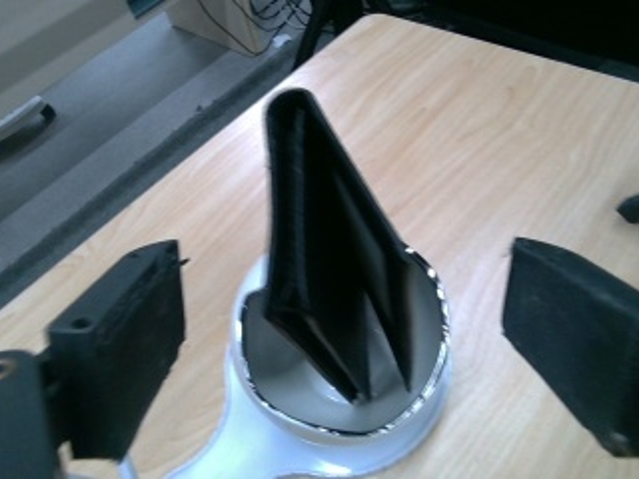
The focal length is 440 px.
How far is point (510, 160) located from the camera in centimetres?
41.8

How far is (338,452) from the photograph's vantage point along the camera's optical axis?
28.8 centimetres

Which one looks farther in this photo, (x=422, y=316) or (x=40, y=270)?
(x=40, y=270)

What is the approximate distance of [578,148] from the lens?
413 mm

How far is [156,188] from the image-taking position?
0.473m

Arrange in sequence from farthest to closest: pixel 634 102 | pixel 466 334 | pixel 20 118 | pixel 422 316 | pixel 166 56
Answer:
pixel 166 56 > pixel 20 118 > pixel 634 102 > pixel 466 334 > pixel 422 316

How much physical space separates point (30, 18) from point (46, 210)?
21.06 inches

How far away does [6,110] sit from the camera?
1.067 metres

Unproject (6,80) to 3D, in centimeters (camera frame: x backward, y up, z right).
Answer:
(-103.3, 39.4, -77.6)

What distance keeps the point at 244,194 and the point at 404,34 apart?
304 millimetres

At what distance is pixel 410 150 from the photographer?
0.444 metres

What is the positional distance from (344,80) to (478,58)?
0.155 metres

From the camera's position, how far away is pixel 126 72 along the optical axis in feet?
5.280

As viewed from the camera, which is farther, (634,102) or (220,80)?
(220,80)

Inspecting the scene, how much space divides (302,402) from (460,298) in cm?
14.8

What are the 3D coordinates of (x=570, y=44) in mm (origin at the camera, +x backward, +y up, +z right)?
(-1153, 508, 651)

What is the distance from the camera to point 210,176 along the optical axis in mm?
470
